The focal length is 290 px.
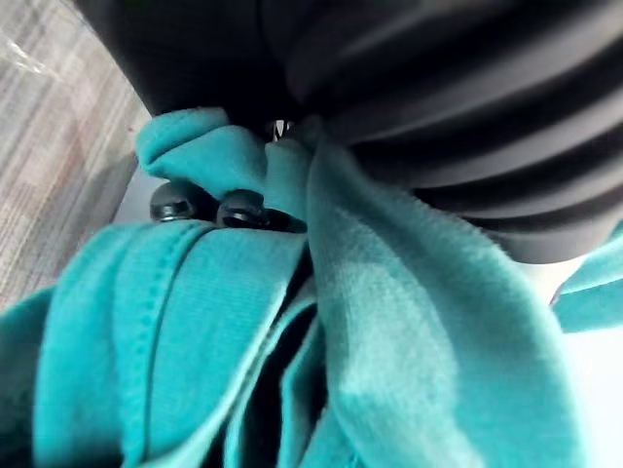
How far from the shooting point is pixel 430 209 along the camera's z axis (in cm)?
6.8

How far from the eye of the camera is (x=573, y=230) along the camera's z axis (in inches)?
2.50

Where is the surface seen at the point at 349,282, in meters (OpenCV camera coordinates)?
(0.006, 0.008, 0.061)

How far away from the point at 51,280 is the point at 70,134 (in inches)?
12.14

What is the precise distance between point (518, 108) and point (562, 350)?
50 mm

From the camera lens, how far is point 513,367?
0.208ft

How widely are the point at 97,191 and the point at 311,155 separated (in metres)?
0.787

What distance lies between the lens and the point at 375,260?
0.066 metres

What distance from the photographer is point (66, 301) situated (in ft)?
0.172

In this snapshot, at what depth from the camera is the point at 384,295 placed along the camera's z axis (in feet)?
0.212

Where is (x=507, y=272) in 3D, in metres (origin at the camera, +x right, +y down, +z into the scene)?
(0.042, 0.006, 0.066)

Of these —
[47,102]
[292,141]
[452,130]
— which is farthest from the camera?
[47,102]

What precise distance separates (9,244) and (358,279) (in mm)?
764

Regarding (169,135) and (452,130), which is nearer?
(452,130)

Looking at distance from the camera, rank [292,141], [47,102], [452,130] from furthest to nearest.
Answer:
[47,102] > [292,141] > [452,130]

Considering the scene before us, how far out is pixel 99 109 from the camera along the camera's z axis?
2.147 feet

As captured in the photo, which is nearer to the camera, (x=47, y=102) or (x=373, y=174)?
(x=373, y=174)

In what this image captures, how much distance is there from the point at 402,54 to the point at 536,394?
0.222 ft

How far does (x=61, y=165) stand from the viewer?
23.82 inches

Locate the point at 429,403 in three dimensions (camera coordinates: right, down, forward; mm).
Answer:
(23, 34, 62)

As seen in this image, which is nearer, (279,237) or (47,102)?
(279,237)

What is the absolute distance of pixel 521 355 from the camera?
6.4 cm
